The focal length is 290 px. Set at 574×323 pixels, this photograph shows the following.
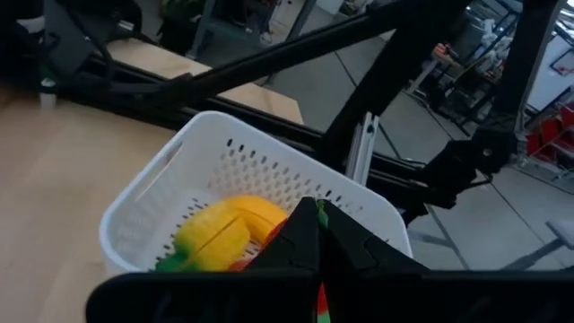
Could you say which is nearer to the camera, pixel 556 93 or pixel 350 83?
pixel 350 83

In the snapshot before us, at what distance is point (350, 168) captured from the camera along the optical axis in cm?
34.0

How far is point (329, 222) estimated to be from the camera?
0.276 feet

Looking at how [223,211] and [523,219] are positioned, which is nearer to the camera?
[223,211]

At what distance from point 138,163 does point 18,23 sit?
14.9cm

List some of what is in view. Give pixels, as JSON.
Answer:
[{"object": "white perforated basket", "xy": [179, 157]}]

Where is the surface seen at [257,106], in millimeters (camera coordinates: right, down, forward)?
(-48, -89, 445)

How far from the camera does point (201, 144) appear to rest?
0.25 meters

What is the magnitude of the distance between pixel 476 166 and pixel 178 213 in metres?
0.45

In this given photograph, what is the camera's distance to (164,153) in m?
0.19

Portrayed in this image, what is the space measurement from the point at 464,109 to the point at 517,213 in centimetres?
147.9

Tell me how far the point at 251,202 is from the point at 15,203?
171 mm

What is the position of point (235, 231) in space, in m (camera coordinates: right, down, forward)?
(-0.043, 0.053, 0.230)

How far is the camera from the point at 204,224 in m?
0.22

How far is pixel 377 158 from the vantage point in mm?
471

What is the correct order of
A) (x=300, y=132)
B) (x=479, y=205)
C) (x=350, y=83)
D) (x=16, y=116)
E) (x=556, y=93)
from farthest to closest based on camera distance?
(x=556, y=93)
(x=350, y=83)
(x=479, y=205)
(x=300, y=132)
(x=16, y=116)

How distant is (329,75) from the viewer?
2945 millimetres

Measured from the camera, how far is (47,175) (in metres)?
0.23
